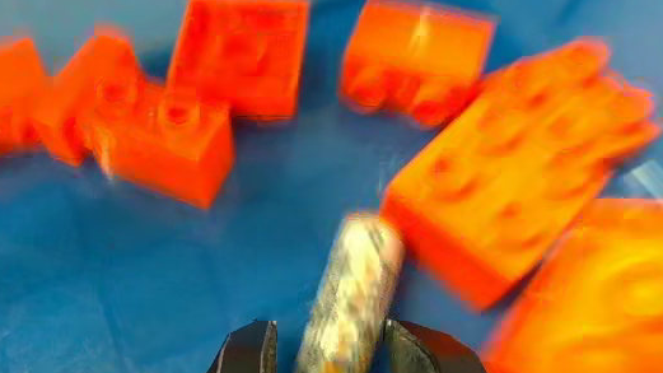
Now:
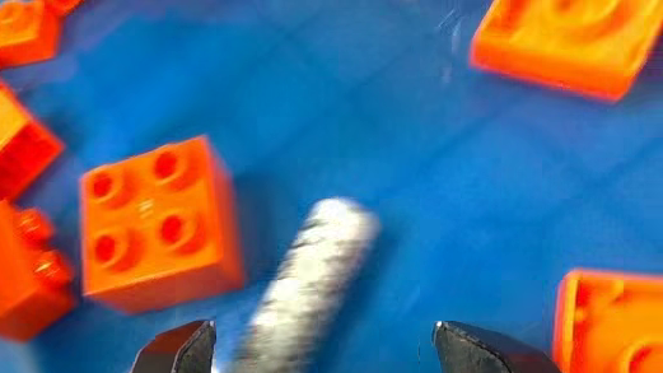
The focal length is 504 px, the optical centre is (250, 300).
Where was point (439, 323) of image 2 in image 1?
on the gripper
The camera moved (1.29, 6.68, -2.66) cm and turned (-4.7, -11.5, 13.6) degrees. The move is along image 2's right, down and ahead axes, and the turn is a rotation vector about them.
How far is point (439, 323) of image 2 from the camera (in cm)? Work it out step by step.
Same point in image 1: it moves with the camera, so can't triangulate
Depth ≈ 9.9 cm
